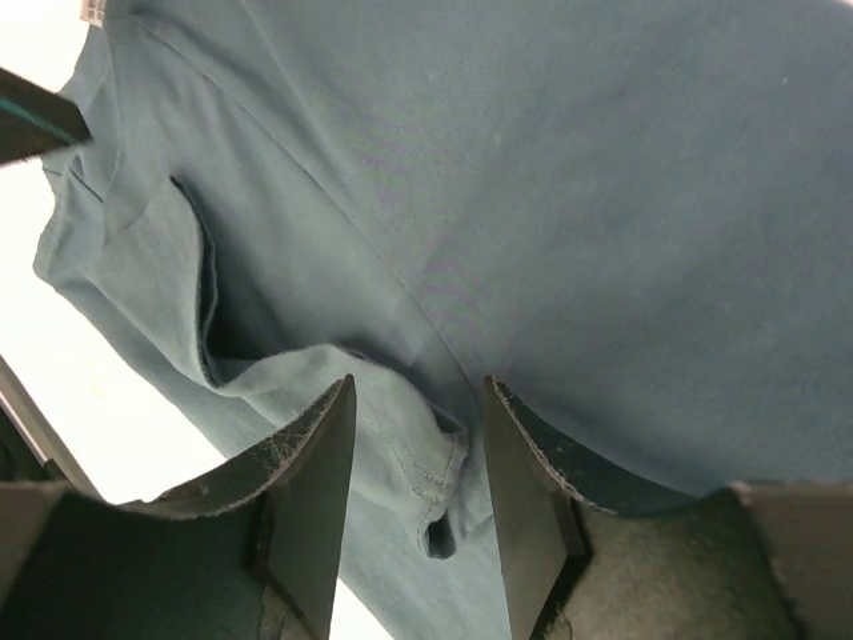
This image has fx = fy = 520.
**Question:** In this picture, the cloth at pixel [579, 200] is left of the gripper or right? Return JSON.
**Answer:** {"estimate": "right"}

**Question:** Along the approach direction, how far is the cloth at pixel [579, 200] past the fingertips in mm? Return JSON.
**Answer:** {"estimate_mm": 34}

